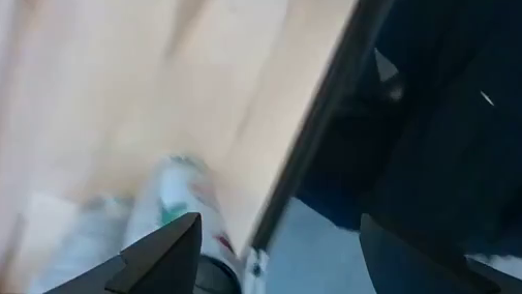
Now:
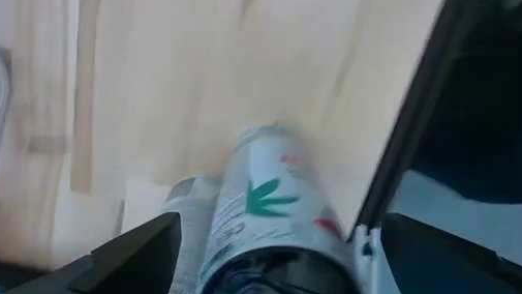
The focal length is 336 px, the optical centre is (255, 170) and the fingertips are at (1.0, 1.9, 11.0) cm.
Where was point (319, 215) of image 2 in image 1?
[218, 233]
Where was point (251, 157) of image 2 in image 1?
[164, 184]
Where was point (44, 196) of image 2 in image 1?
out of view
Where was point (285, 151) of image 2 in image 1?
[194, 180]
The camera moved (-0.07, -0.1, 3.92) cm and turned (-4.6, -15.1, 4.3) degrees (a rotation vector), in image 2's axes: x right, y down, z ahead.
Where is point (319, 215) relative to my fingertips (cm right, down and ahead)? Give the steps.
Match in image 1: (218, 233)
Lens distortion: small, but there's too little parallax to triangulate reliably
Depth by eye ≈ 12.1 cm
Right of the camera = (x − centre x) × depth ÷ focal length = (319 − 255) × 12.1 ÷ 336 = 2.3 cm
Down from the camera = (y − centre y) × depth ÷ focal length = (215 − 170) × 12.1 ÷ 336 = 1.6 cm
Offset = (right, down, depth) − fingertips = (2.3, 1.6, 12.1) − (1.0, 1.9, 11.0) = (1.3, -0.3, 1.1) cm
If I closed now, would that point be between the fingertips? maybe
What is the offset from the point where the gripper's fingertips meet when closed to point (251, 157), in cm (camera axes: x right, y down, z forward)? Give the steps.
Match in image 1: (164, 184)
Lens distortion: small
Corrected for the turn = (164, 184) rotated by (4.6, 15.1, -4.3) degrees = (255, 160)
Shift in x = 255 − 251 = 4 px, too small to triangulate
Depth by eye ≈ 17.2 cm
Right of the camera = (x − centre x) × depth ÷ focal length = (251 − 255) × 17.2 ÷ 336 = -0.2 cm
Down from the camera = (y − centre y) × depth ÷ focal length = (157 − 170) × 17.2 ÷ 336 = -0.7 cm
Offset = (right, down, depth) − fingertips = (-0.2, -0.7, 17.2) − (1.0, 1.9, 11.0) = (-1.2, -2.6, 6.2) cm
If I closed now, would that point be between the fingertips? no
